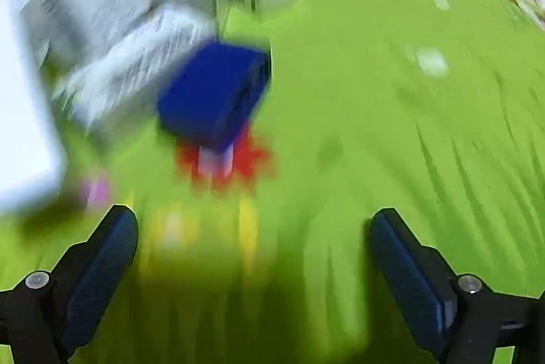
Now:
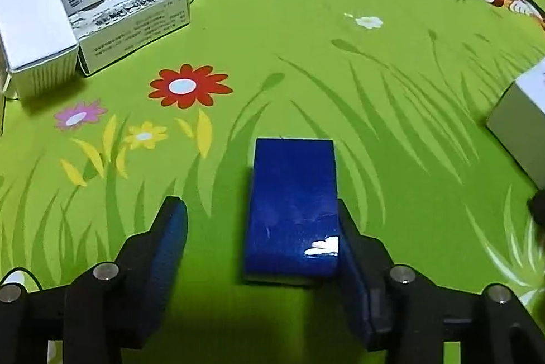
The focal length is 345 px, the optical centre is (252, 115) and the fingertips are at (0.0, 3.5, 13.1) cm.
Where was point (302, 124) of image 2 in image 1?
[364, 215]
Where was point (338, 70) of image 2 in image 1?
[402, 136]
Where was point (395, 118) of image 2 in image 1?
[466, 199]
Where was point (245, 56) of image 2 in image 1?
[291, 119]
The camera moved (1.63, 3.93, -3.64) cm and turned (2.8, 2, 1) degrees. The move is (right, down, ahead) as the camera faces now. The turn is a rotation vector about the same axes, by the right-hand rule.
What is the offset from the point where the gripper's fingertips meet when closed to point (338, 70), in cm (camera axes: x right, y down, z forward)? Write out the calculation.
Same point in image 1: (402, 136)
Lens distortion: small
Without the rotation = (402, 136) rotated by (-2.8, -2, -1) degrees = (389, 150)
Disparity in y = 150 - 70 = 80 px
Pixels from centre = 150 - 115 = 35 px
Depth = (focal length · move down - pixels from centre · move ahead) / disparity = (345 · 3.93 - 35 · (-3.64)) / 80 = (1355.85 - (-127.4)) / 80 = 1483.25 / 80 = 18.5 cm
Right of the camera ≈ 4.8 cm
Down from the camera ≈ -2.5 cm
Offset = (right, down, depth) - fingertips = (4.8, -2.5, 18.5) - (0.0, 3.5, 13.1) = (4.8, -6.0, 5.4) cm
Would closing now pinch that exact spot? no
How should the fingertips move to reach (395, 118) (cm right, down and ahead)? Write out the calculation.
Same point in image 1: (466, 199)
Lens distortion: too large to triangulate
Depth ≈ 15.8 cm
Right of the camera ≈ 7.0 cm
Down from the camera ≈ 0.1 cm
Offset = (right, down, depth) - fingertips = (7.0, 0.1, 15.8) - (0.0, 3.5, 13.1) = (7.0, -3.4, 2.7) cm
Would closing now pinch that exact spot? no
